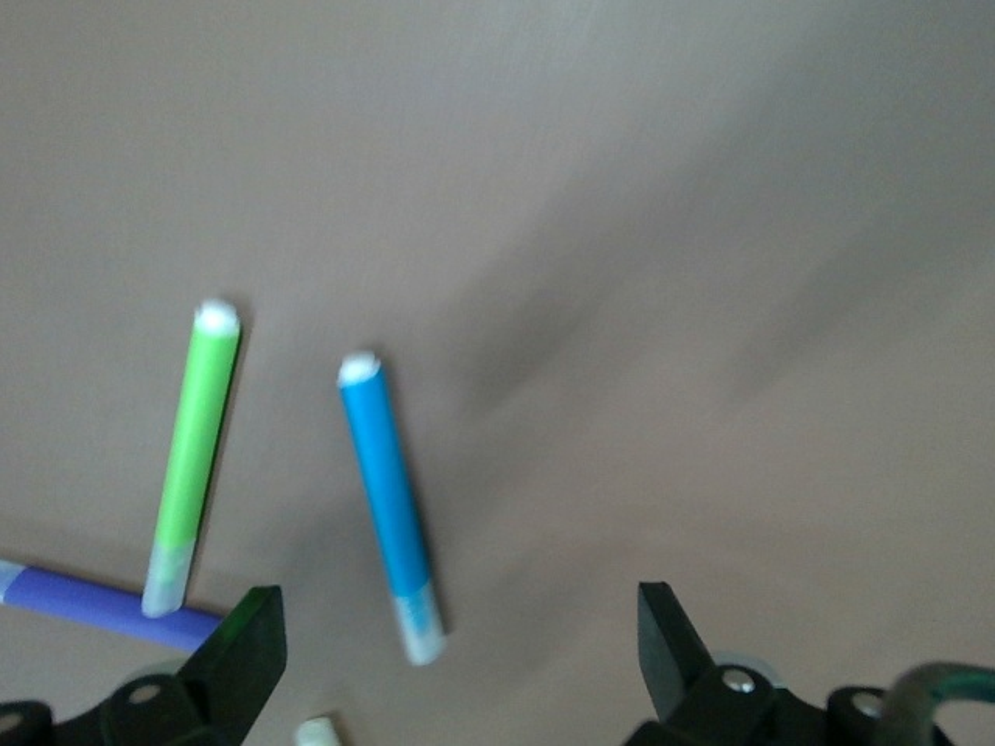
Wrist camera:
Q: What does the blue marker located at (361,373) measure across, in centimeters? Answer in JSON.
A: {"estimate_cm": 1.6}
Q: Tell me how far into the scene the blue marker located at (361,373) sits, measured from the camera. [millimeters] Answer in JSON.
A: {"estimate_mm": 209}
